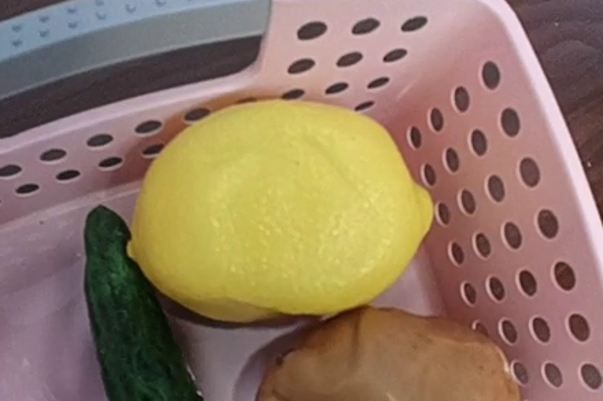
Lengthwise, the lemon at (x=282, y=207) comes in at around 82 millimeters.
The lemon at (x=282, y=207) has a depth from the camera of 107 millimeters.
Edge to edge, the lemon at (x=282, y=207) spans 53 millimeters.
